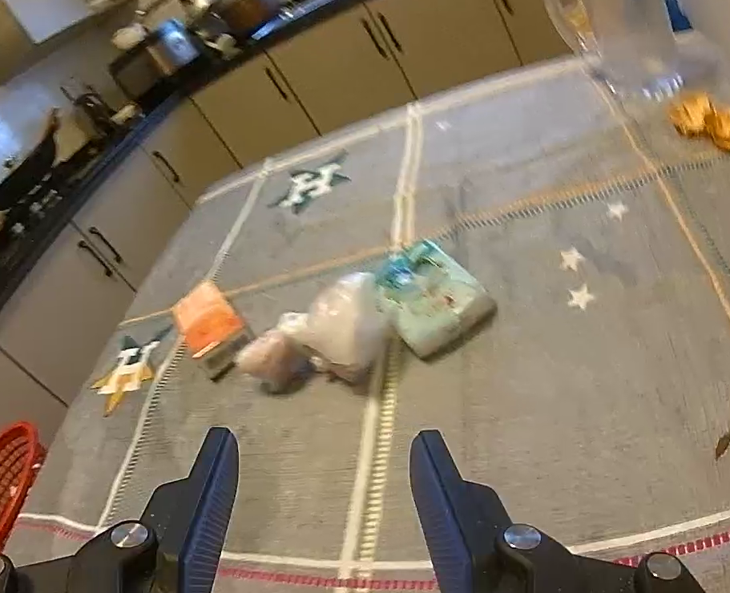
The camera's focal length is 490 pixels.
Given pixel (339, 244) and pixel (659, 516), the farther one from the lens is pixel (339, 244).
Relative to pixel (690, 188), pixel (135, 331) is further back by 20.5 centimetres.
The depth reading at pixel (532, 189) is 35.0 centimetres.
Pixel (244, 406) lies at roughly 32.4 centimetres from the camera.
